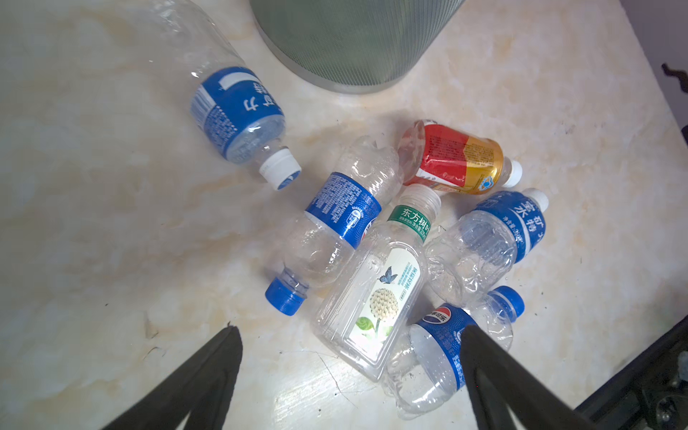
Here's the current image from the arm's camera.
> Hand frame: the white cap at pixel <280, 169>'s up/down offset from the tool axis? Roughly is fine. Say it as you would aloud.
One inch up
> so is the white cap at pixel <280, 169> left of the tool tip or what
Yes
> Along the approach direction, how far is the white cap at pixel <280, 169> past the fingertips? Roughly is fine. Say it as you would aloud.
Five inches
